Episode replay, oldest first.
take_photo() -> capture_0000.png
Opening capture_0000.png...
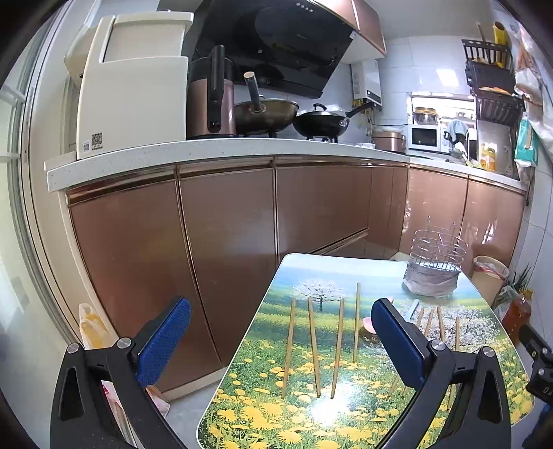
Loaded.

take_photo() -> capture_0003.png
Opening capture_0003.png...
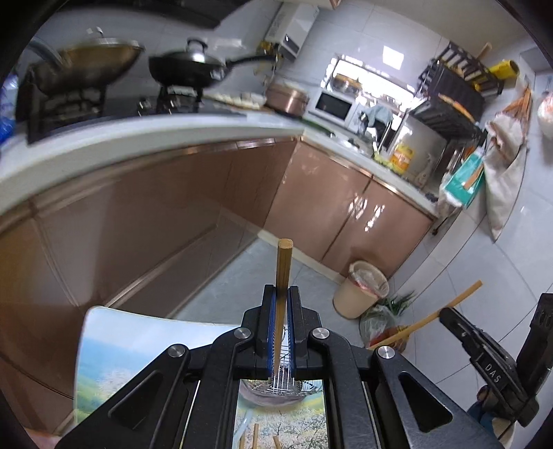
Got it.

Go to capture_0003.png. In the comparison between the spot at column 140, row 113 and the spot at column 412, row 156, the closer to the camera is the spot at column 140, row 113.
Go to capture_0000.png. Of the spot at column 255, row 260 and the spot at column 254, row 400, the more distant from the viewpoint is the spot at column 255, row 260.
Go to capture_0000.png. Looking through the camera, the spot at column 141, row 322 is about 41.8 cm away.
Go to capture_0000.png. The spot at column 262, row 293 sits 66.1 cm from the camera.
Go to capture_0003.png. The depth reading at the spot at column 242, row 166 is 71.2 cm.
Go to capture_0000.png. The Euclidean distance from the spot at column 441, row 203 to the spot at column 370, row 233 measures 64.5 cm.
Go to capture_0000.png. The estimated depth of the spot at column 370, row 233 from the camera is 103.7 cm.
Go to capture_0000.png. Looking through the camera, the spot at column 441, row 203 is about 111.0 cm away.
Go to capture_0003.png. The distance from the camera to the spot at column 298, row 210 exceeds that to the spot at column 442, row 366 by 75.6 cm.
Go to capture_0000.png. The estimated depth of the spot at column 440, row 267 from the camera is 39.0 cm.
